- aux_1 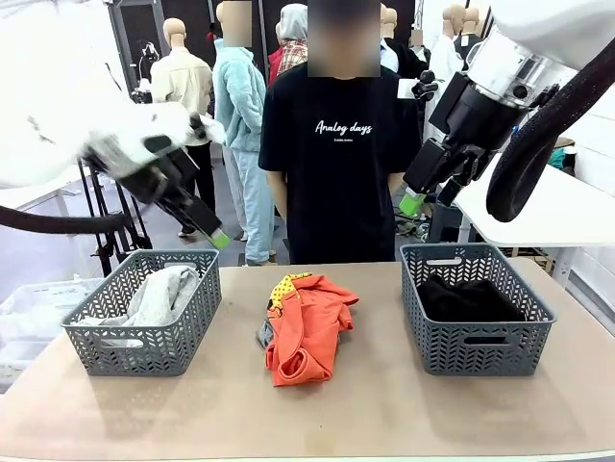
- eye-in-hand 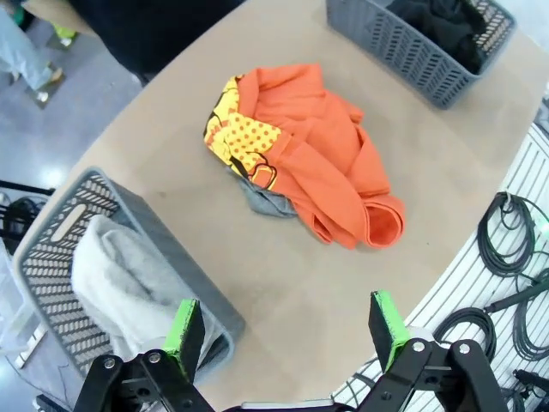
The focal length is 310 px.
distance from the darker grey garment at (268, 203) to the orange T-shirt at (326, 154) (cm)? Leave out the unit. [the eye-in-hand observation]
11.0

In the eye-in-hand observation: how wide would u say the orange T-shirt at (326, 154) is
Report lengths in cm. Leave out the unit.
16.6

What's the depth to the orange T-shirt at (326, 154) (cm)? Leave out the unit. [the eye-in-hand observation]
39.6

